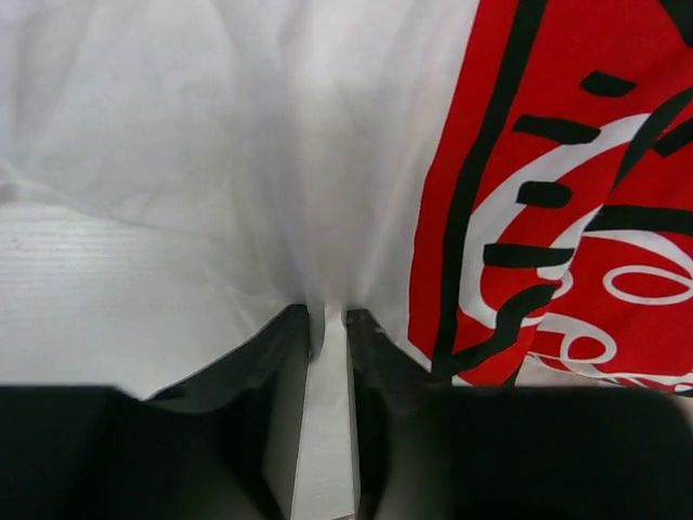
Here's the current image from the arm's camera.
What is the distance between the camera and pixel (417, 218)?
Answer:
13.5 cm.
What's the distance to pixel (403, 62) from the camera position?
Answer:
11.7 cm.
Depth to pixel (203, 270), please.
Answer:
15.1 cm.
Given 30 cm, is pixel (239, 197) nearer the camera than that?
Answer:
Yep.
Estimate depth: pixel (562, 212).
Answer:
12.0 cm.
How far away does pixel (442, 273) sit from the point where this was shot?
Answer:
13.5 cm.
